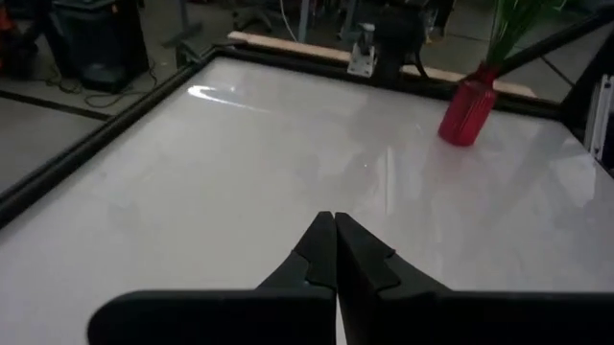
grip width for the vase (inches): 2.3
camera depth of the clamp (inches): 28.8
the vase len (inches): 4.1
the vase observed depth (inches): 18.7
